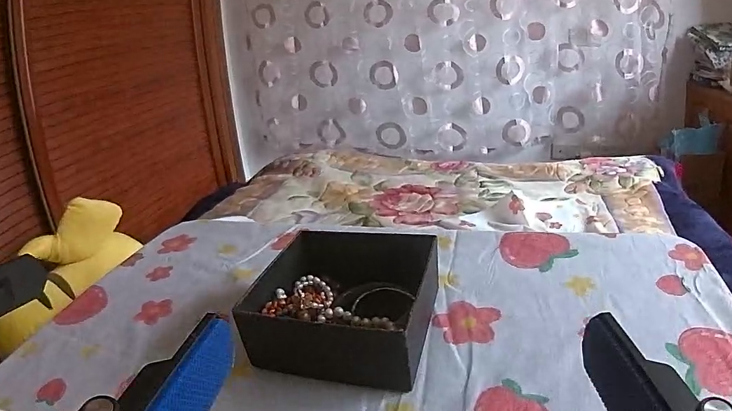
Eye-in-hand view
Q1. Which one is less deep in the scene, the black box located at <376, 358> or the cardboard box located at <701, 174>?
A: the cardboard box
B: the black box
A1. B

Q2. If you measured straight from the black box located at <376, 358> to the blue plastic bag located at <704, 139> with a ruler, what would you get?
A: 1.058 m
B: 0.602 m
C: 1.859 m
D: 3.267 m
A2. C

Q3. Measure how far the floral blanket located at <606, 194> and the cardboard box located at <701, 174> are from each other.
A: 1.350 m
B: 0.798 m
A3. B

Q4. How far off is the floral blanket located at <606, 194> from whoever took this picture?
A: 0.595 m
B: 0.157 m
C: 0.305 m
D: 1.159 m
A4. D

